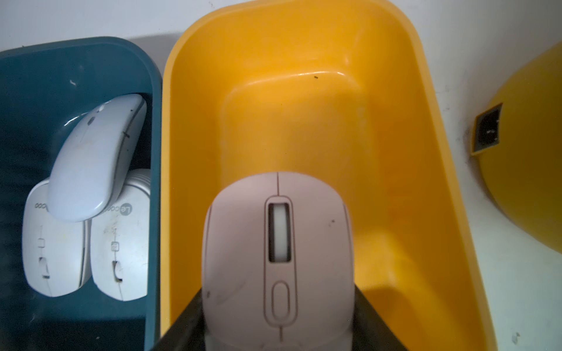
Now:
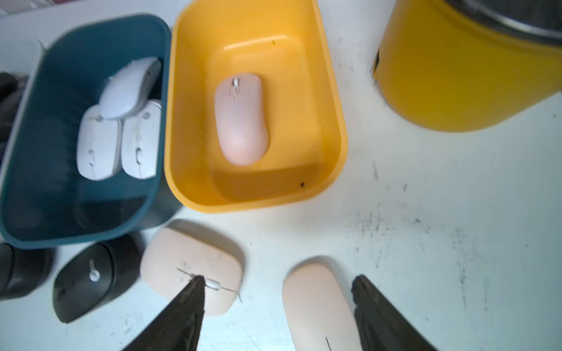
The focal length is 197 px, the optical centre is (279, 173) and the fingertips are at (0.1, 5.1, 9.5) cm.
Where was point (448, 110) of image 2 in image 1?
out of view
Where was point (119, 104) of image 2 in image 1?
[82, 204]
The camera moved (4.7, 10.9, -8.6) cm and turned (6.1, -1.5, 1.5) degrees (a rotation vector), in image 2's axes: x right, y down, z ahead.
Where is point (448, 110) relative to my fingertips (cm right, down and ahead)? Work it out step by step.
Match in image 1: out of view, so can't triangulate
Depth ≈ 18.6 cm
Right of the camera ≈ 16.0 cm
Down from the camera ≈ -5.5 cm
From the fingertips = (right, down, depth) − fingertips = (16.0, -5.5, 18.6) − (0.1, 5.1, 9.5) = (15.9, -10.6, 9.1) cm
If I closed now, would that point be between the fingertips? no
